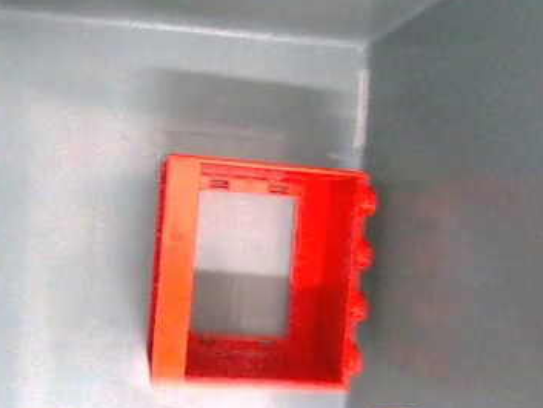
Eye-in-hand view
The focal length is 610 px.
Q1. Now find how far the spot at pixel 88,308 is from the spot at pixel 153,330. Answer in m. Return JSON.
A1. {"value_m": 0.033}

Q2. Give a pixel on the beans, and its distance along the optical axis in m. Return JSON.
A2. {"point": null, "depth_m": null}

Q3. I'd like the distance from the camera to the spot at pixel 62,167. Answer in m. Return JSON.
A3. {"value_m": 0.188}

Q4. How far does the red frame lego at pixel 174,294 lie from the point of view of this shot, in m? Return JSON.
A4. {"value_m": 0.166}

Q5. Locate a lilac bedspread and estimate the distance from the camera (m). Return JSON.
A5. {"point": null, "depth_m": null}

